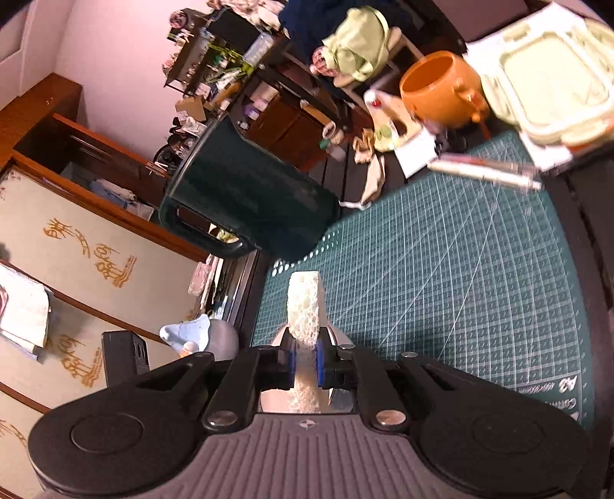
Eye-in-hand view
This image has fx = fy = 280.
Input: Looking at this photo, what's the depth of the spot at <166, 136>? In feet, please. Roughly is fine.
Output: The spot at <166, 136> is at a depth of 7 feet.
Input: What is the direct line distance between the spot at <322, 128> and the spot at <321, 373>? In feet, please. Roughly is fine.
Output: The spot at <322, 128> and the spot at <321, 373> are 6 feet apart.
Input: How far off is the spot at <166, 136> from the spot at <79, 174>? In feet, please. Roughly is fine.
Output: The 3D distance between the spot at <79, 174> and the spot at <166, 136> comes to 4 feet.
Input: ok so the spot at <322, 128> and the spot at <321, 373>, which one is further away from the camera in this shot
Output: From the camera's viewpoint, the farther of the spot at <322, 128> and the spot at <321, 373> is the spot at <322, 128>.
Input: From the camera, how far is the spot at <79, 174>? In feet, please. Roughly is fine.
Output: The distance from the camera to the spot at <79, 174> is 7 feet.
Input: Judging from the image, how far is the spot at <419, 366> from the spot at <175, 146>? In feet, please. Roughly is fine.
Output: Taking depth into account, the spot at <419, 366> and the spot at <175, 146> are 8 feet apart.
Input: What distance separates the spot at <175, 146> from the camera? In feet, please. Roughly is fine.
Output: In camera coordinates, the spot at <175, 146> has a depth of 7 feet.
